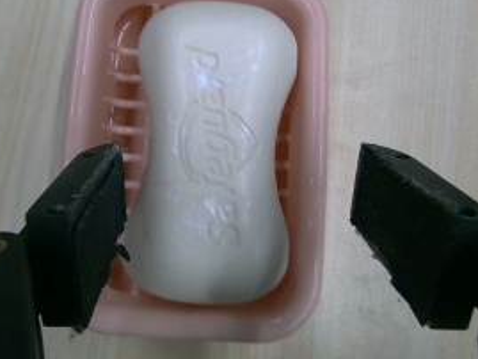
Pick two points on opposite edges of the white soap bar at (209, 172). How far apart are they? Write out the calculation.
Physical span ≈ 9.1 cm
Opposite edges: (203, 303), (217, 3)
Span in pixels = √((217 − 203)² + (303 − 3)²) = 300 px
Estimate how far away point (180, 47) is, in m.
0.114
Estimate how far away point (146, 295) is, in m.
0.125
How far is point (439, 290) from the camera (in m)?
0.071
